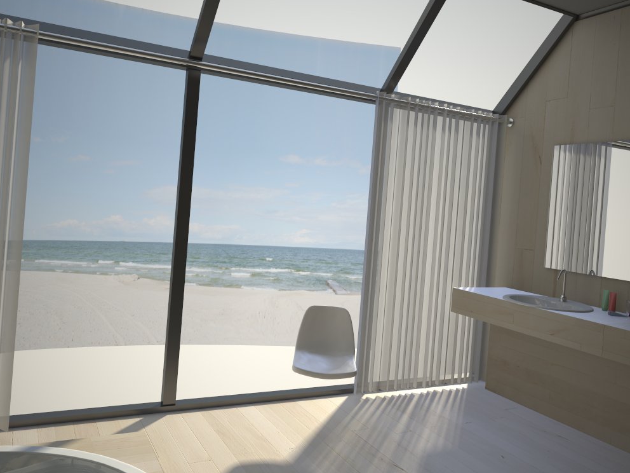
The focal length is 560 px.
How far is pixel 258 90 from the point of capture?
1378 cm

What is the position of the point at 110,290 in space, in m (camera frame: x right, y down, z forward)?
(-4.71, 1.25, 13.06)

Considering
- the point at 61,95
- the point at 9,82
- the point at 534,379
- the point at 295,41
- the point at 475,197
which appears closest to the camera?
the point at 9,82

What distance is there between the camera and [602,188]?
143 inches

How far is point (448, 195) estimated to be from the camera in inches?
164

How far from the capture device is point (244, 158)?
13.8 m

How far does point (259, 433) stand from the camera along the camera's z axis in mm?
3205

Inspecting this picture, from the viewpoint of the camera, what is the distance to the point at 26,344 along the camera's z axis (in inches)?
486

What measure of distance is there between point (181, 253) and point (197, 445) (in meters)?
1.08

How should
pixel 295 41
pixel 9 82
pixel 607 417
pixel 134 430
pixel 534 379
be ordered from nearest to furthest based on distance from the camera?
pixel 9 82
pixel 134 430
pixel 607 417
pixel 534 379
pixel 295 41

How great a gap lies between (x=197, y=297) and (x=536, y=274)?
10714 mm

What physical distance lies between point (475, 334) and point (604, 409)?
1.05 m

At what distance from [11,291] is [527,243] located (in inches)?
134

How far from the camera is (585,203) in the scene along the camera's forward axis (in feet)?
12.3

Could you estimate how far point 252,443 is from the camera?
3.08m

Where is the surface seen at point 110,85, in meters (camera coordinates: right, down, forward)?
(-4.67, -3.44, 12.66)

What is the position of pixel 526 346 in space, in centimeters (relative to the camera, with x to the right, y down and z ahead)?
(149, 77, 401)

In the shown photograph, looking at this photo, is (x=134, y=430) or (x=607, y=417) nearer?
(x=134, y=430)

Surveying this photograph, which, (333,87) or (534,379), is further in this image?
(534,379)

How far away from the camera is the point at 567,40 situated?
392 centimetres

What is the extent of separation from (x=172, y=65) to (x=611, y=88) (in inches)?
110

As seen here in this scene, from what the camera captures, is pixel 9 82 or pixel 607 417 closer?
pixel 9 82

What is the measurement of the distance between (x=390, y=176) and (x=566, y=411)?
1912 millimetres
